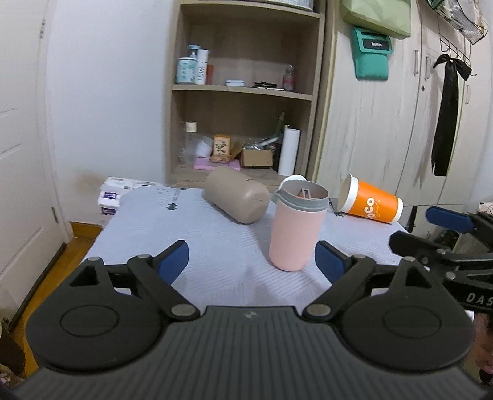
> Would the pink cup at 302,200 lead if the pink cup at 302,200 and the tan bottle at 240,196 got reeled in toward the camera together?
Yes
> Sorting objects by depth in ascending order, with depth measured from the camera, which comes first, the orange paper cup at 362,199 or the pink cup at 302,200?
The pink cup
